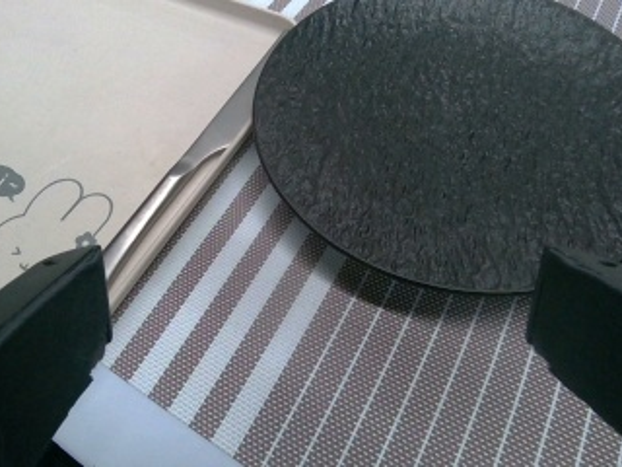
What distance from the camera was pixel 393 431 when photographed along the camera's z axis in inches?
6.84

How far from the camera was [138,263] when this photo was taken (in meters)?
0.200

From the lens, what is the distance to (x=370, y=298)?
0.200 m

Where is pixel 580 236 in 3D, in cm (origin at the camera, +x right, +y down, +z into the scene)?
(12.0, 0.1, 19.8)

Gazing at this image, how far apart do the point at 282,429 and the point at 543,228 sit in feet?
0.482

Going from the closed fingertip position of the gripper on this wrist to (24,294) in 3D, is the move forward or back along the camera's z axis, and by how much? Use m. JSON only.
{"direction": "back", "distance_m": 0.048}

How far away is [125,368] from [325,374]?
0.293 feet

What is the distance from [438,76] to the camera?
24.9cm

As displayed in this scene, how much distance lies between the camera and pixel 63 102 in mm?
259

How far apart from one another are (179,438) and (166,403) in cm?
1.5

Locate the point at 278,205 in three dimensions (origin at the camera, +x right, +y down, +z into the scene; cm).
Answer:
(-1.7, -1.5, 22.3)

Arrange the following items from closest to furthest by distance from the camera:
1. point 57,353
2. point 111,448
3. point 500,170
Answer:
point 57,353, point 111,448, point 500,170

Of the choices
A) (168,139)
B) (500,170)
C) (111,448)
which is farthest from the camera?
(168,139)

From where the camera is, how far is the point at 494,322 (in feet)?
0.641

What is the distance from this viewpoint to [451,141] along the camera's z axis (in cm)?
22.9

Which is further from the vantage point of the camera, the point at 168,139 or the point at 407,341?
the point at 168,139

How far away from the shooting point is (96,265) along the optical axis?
0.263 ft

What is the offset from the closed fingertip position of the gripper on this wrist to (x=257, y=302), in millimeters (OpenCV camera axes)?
(-25, 26, 86)

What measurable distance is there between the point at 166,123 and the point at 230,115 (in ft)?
0.133

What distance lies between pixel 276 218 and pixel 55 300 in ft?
0.510

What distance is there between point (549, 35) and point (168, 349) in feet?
0.887

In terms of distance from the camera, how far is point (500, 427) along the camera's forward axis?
175mm

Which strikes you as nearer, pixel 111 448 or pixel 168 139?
pixel 111 448

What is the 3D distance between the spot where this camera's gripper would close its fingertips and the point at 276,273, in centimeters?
9.5

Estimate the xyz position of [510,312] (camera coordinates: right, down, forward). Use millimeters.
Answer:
(89, 36, 198)

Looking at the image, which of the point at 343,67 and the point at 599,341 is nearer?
the point at 599,341

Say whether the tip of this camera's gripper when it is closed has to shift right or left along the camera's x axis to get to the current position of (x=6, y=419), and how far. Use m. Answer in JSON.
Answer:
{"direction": "left", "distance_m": 0.042}
